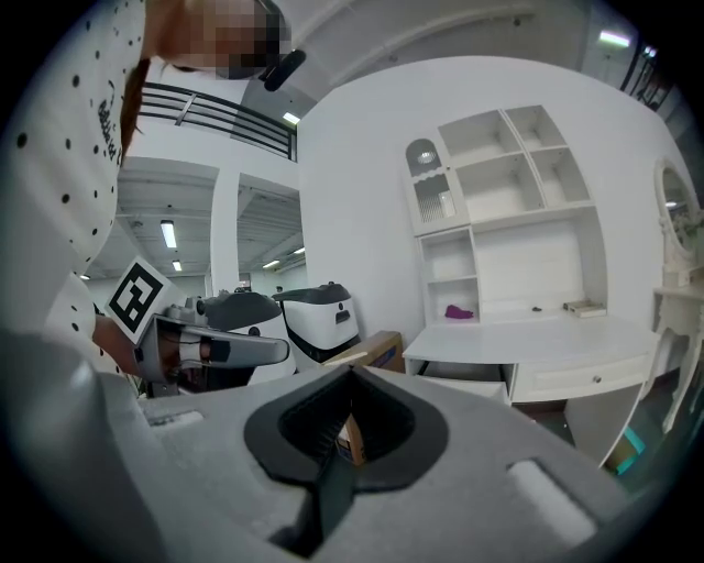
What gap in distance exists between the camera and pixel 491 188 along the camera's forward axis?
0.761 meters

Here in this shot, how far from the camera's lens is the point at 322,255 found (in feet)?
5.654

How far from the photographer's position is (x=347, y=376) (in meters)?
0.096

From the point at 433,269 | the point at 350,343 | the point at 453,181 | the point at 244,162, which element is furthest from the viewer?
the point at 244,162

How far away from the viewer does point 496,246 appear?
0.796 m

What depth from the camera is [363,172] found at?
1.315m

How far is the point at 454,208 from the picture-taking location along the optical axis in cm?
71.8

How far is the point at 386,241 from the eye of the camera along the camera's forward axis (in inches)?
48.80

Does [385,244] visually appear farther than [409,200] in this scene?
Yes

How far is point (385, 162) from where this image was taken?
1171mm

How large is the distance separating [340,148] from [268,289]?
544.2 cm

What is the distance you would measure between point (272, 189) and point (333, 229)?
1052mm

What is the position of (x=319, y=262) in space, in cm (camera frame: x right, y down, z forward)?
(-36.6, -21.6, 176.1)

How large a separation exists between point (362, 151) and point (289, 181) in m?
1.051

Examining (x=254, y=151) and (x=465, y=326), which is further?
(x=254, y=151)

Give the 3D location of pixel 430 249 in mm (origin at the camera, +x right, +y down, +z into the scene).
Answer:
(514, -222, 1042)

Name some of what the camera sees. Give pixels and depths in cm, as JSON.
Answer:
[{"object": "drawer", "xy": [468, 385], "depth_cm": 47.1}]

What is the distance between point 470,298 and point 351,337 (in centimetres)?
84.1
